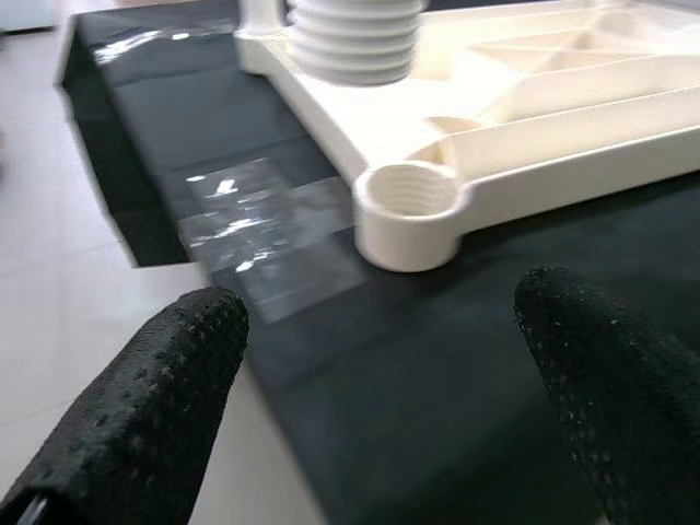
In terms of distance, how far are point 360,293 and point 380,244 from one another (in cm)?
2.6

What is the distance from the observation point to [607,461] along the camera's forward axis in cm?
7.2

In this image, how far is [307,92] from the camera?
13.62 inches

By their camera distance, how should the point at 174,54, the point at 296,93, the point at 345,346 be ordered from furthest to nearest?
the point at 174,54
the point at 296,93
the point at 345,346

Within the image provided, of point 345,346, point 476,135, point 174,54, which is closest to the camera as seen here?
point 345,346

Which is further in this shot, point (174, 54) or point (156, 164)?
point (174, 54)

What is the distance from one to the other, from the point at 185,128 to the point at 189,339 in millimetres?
320

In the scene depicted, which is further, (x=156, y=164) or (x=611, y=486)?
(x=156, y=164)

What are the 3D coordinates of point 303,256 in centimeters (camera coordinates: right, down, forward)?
(-2.7, -0.4, 23.5)

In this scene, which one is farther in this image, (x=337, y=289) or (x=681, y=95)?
(x=681, y=95)

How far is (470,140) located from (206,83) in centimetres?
28.1

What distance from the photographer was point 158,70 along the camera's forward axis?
448 millimetres

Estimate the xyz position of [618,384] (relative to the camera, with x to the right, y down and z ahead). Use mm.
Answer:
(41, 19, 68)

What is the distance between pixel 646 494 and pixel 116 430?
7.3 cm

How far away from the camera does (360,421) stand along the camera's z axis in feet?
0.54

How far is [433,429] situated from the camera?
16.2cm

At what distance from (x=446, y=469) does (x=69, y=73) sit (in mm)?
816

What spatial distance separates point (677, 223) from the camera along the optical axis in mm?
256

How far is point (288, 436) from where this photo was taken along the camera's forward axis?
165 mm

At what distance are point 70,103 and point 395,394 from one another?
2.687 feet

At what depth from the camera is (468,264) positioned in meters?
0.23

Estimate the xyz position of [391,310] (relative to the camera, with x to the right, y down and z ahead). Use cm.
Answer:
(1.7, 2.2, 20.7)

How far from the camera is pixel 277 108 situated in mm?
376
